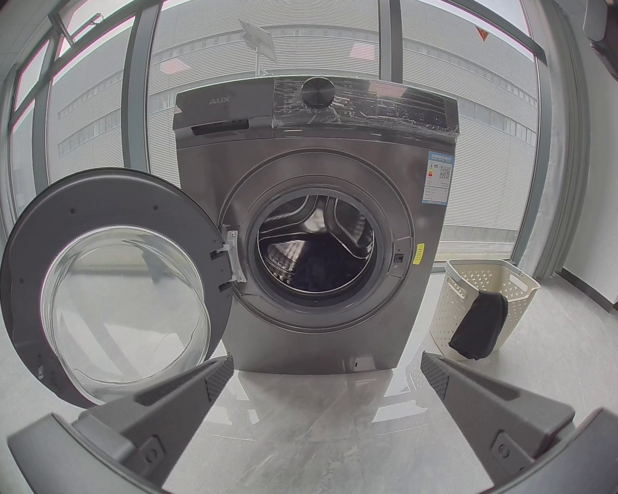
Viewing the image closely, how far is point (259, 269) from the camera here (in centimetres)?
48.1

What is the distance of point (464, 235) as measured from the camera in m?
1.25

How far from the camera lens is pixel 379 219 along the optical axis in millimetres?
412

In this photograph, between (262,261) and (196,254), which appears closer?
(196,254)

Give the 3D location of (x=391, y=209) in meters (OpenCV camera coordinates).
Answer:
(0.174, -0.081, 0.400)

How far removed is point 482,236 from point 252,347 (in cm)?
175.4

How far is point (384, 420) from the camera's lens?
1.487 ft

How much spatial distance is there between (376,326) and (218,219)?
0.49m

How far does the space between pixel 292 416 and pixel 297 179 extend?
0.66m

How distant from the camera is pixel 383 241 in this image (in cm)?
42.9

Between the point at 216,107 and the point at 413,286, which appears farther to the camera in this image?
the point at 413,286

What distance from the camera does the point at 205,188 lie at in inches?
15.30

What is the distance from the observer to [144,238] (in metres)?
0.27

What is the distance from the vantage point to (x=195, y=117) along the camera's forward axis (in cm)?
32.2

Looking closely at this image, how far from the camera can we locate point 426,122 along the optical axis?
0.31 metres

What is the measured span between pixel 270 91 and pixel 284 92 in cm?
2.6

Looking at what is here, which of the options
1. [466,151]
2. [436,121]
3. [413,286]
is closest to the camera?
[436,121]

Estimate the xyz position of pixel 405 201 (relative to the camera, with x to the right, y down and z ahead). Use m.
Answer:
(0.200, -0.098, 0.386)

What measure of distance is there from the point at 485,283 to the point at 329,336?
79.4 cm

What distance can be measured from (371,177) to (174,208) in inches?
14.36

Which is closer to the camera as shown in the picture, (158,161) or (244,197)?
(244,197)

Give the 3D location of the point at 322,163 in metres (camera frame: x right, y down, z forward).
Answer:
(0.024, -0.162, 0.369)

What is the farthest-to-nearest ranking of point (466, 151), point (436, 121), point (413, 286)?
point (466, 151)
point (413, 286)
point (436, 121)
